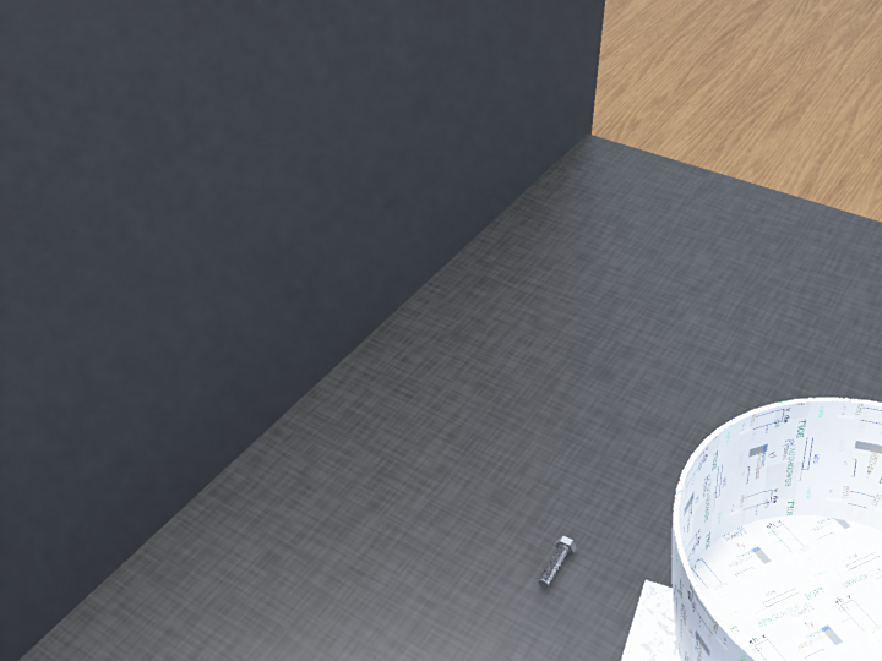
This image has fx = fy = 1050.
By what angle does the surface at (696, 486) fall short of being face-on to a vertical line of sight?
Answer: approximately 83 degrees
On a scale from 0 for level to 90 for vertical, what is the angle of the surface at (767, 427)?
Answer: approximately 84 degrees
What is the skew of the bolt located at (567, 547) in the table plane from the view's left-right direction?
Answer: approximately 60 degrees
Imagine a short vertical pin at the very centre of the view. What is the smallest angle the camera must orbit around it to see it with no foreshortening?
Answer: approximately 40 degrees
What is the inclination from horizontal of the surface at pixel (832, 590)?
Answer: approximately 0 degrees
